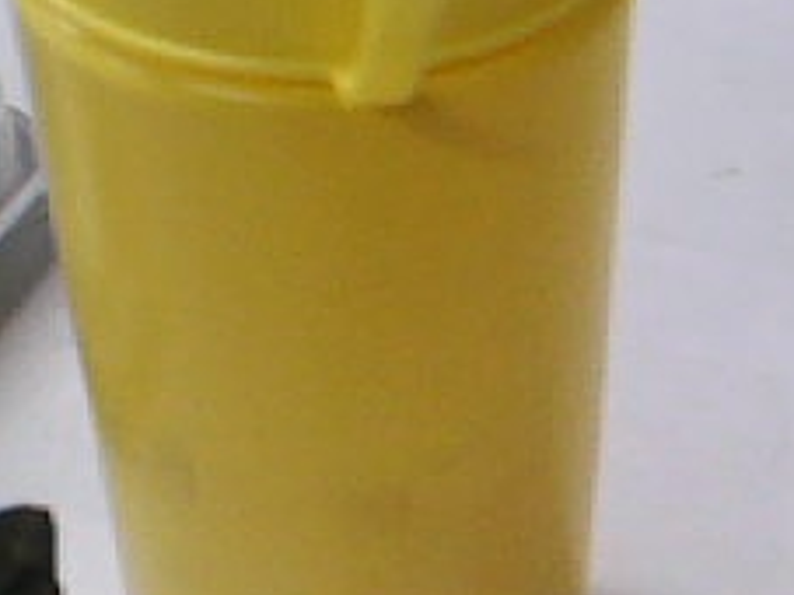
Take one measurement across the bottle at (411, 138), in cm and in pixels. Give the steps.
True size: about 5.6 cm
Edge pixels: (47, 138), (620, 138)
Size in pixels = 620 - 47 = 573 px
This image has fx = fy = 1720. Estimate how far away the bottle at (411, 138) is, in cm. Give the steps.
Depth = focal length * true size / size in pixels = 1720 * 5.6 / 573 = 16.8 cm
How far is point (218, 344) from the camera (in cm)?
17.0
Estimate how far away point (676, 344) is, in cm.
32.6
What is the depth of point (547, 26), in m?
0.15
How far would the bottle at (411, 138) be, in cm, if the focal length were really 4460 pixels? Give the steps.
Depth = focal length * true size / size in pixels = 4460 * 5.6 / 573 = 43.6 cm
